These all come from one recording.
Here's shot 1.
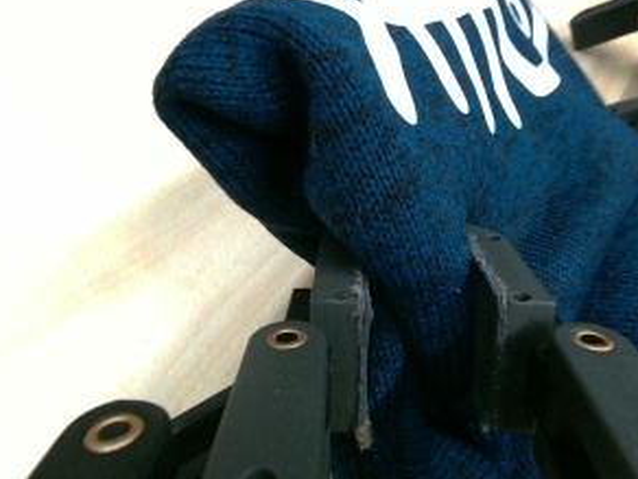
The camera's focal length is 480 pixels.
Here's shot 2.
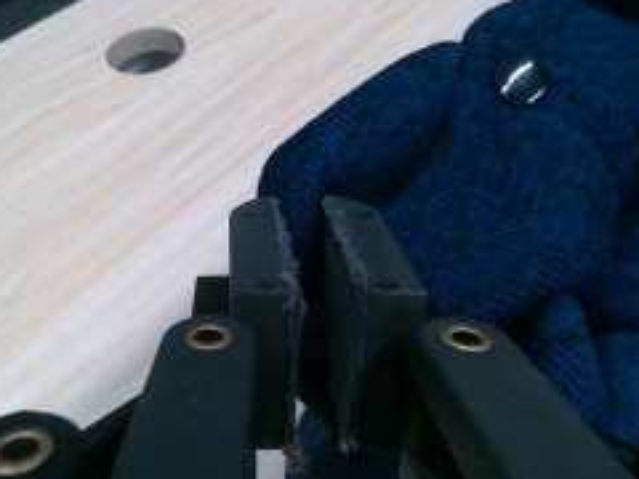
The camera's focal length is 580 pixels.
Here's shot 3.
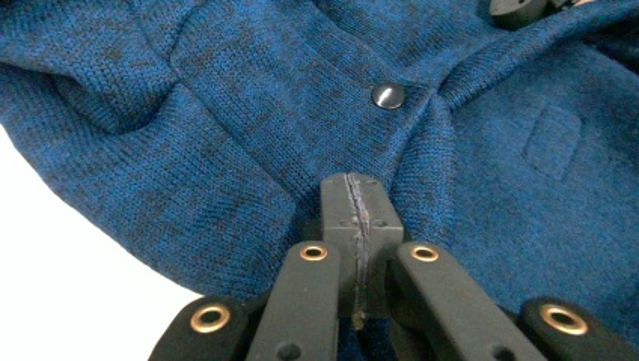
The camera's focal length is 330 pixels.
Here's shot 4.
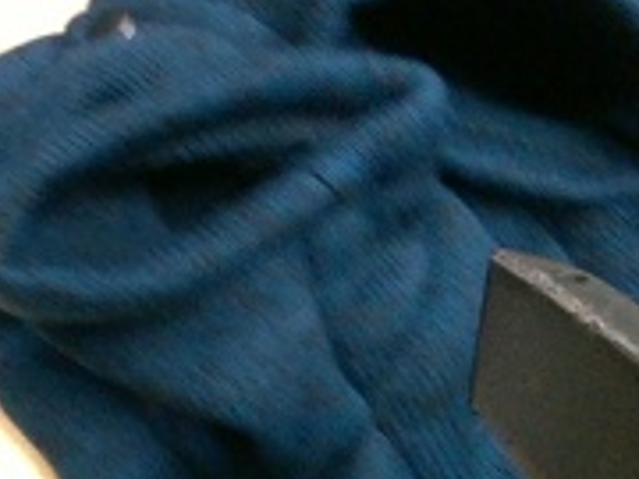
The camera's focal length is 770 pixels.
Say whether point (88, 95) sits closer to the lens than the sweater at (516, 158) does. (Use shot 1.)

No.

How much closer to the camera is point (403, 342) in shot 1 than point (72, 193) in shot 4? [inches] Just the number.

2.6

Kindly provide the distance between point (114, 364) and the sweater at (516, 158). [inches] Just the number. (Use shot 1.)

5.4

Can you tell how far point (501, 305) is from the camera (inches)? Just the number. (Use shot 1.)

2.9

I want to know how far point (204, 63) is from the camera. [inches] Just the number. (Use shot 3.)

4.9

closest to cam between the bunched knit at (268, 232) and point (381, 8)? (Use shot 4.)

bunched knit at (268, 232)

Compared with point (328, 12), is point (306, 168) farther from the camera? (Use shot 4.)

No.

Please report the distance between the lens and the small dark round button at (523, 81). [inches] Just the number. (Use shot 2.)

4.6

